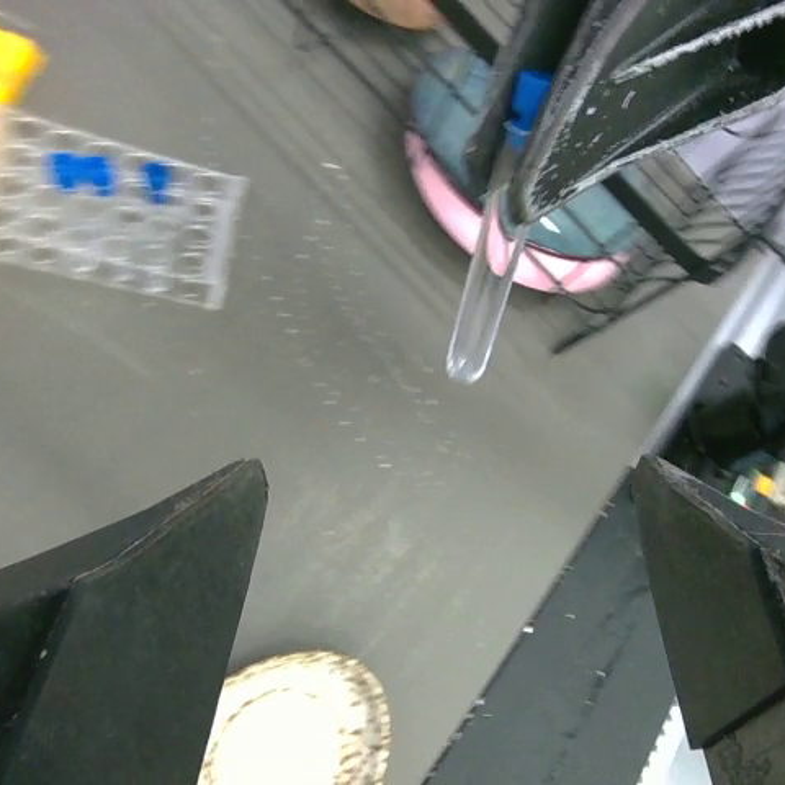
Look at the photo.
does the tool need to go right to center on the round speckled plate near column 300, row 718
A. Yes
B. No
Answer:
B
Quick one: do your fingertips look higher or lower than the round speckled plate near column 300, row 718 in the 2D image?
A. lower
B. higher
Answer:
B
